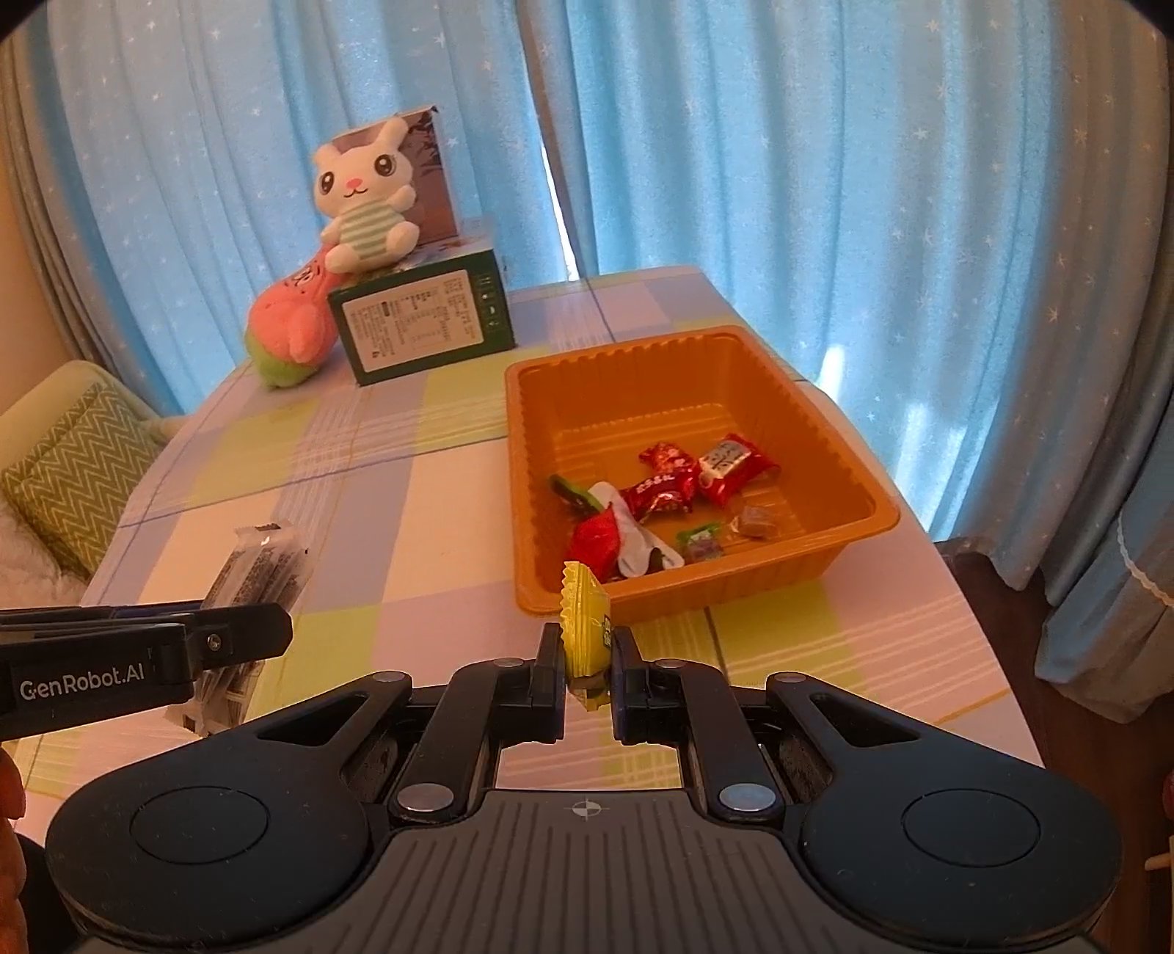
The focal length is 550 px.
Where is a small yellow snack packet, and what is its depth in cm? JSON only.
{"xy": [585, 617], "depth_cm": 12.5}
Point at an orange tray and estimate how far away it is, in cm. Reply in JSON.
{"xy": [580, 412], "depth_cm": 47.8}
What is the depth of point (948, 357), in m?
0.78
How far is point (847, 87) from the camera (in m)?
0.57
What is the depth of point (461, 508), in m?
0.43
